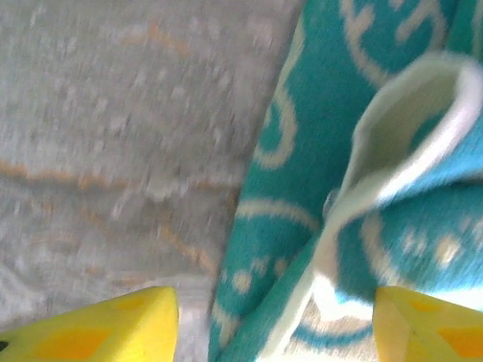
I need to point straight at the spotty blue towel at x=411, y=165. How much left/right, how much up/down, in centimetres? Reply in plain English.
2.9 cm to the right and 3.7 cm up, roughly.
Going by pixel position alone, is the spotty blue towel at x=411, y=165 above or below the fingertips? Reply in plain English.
In the photo, the spotty blue towel at x=411, y=165 is above the fingertips.
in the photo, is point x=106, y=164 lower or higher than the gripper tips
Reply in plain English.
In the photo, point x=106, y=164 appears higher than the gripper tips.
